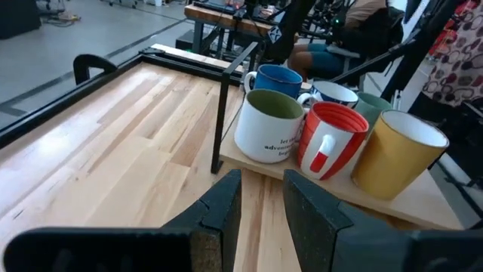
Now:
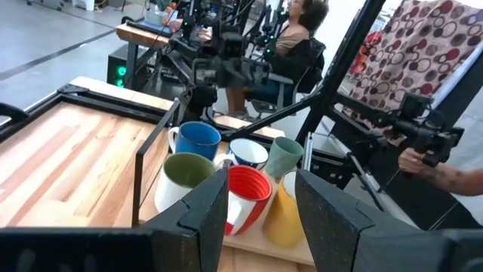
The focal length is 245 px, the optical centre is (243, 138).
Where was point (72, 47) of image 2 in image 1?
[144, 38]
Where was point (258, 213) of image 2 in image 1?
[353, 150]
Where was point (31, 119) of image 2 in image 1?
[118, 74]
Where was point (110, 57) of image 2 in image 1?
[177, 41]
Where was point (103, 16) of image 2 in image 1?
[170, 9]
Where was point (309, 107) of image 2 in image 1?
[398, 60]
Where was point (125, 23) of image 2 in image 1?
[192, 4]
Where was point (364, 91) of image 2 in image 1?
[453, 67]
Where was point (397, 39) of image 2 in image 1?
out of view
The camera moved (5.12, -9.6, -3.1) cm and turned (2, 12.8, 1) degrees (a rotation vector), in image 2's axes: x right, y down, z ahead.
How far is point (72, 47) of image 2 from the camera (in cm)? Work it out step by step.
Match in image 1: (144, 38)
Lens distortion: small
With the camera's turn undone = (144, 38) rotated by (-2, -12.8, -1) degrees = (73, 38)
Parallax in y = 38 - 47 = -9 px, too small to triangulate
Estimated depth ≈ 313.0 cm
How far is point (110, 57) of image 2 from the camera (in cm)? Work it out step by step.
Match in image 1: (177, 41)
Lens distortion: small
With the camera's turn undone = (177, 41) rotated by (-2, -12.8, -1) degrees = (113, 44)
Parallax in y = 44 - 57 = -13 px
Pixels from centre = 44 - 138 = -94 px
Depth = (focal length × move down - pixels from centre × move ahead) / parallax = (245 × (-9.6) - (-94) × (-3.1)) / (-13) = (-2352 - 291.4) / (-13) = -2643.4 / (-13) = 203.3 cm
